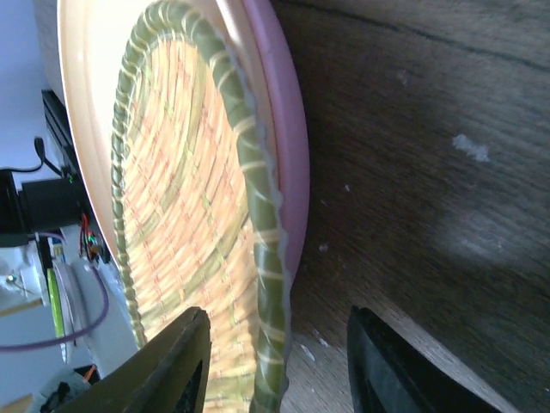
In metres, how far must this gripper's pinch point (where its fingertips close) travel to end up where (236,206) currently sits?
0.04

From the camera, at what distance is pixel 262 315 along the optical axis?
7.3cm

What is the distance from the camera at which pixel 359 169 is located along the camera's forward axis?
105 millimetres

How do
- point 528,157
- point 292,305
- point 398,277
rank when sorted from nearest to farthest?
point 528,157 → point 398,277 → point 292,305

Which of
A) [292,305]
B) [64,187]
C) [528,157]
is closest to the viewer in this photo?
[528,157]

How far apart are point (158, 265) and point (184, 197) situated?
0.06 m

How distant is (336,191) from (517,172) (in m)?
0.05

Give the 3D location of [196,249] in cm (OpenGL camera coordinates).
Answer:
(-3.4, -1.9, -14.6)

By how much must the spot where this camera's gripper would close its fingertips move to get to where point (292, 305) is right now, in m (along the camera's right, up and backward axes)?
(0.007, -0.008, -0.050)

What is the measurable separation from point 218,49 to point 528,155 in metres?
0.07

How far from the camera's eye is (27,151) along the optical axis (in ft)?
2.11

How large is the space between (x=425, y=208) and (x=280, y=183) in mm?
41

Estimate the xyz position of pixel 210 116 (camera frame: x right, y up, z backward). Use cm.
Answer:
(-2.1, 2.9, -11.0)

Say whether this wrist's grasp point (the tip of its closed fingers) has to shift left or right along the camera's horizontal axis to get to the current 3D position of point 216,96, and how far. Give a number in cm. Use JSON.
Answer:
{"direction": "left", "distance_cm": 1.9}

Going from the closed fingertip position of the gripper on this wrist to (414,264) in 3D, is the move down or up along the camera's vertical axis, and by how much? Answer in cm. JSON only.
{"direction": "up", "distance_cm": 1.8}

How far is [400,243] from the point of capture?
0.10 m

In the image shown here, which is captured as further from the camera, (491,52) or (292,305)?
(292,305)

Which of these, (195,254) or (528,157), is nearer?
(528,157)

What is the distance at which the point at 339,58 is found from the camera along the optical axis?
0.336ft

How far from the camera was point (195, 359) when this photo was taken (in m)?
0.08

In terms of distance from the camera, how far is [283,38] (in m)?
0.09

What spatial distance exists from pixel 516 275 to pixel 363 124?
0.06 metres

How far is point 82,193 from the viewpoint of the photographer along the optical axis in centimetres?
40.3

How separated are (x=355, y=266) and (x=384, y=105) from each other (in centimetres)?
5.2

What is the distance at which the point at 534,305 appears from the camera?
0.07 metres

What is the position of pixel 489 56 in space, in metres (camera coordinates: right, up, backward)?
(0.047, 0.033, -0.072)

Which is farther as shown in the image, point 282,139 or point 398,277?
point 398,277
